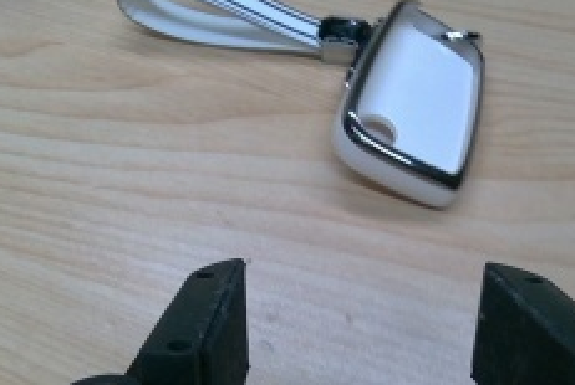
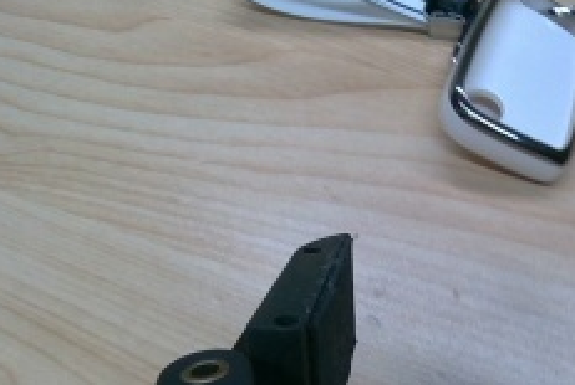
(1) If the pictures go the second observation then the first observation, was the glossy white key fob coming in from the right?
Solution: yes
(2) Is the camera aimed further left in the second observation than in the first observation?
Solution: yes
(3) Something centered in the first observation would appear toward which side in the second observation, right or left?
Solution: right
